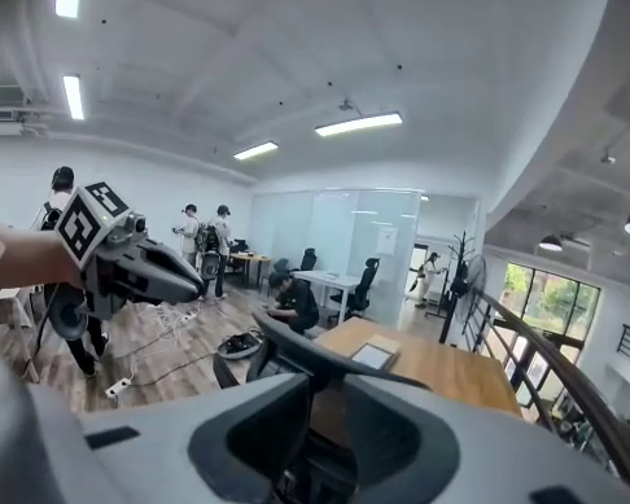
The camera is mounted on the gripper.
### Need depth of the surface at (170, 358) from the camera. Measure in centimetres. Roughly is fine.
153 cm

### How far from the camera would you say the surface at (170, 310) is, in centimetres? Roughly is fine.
256 cm

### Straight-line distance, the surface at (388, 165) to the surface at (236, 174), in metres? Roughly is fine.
3.57 m

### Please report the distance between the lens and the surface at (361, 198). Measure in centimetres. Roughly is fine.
347 cm

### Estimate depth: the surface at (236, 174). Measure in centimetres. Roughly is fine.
472 cm

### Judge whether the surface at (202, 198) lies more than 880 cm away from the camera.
no

